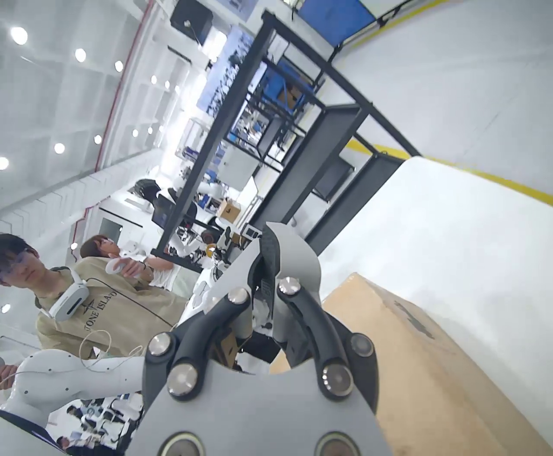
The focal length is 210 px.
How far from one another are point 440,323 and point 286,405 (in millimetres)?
378

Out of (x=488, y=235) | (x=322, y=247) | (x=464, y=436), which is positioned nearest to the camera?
(x=464, y=436)

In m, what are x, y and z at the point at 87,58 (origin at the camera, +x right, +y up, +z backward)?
(-2.834, 2.581, -2.868)

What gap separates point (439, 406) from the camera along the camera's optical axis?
149 millimetres

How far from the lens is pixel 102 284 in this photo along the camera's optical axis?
88.8cm

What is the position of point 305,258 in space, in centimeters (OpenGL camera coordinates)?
(1.5, -1.5, -9.5)

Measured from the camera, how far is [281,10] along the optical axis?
279.3 cm

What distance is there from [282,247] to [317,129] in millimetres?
896

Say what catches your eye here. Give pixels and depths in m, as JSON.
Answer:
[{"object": "box", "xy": [410, 340], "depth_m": 0.191}]

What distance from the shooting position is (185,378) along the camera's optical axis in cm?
5.3

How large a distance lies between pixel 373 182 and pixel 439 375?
0.845 metres

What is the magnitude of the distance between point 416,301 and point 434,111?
1423 millimetres

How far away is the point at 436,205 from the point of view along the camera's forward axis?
394mm

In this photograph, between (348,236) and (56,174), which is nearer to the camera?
(348,236)

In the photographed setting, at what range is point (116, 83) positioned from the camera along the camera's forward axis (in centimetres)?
374.9

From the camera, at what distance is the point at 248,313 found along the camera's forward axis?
0.080 meters

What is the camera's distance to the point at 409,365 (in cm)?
18.1
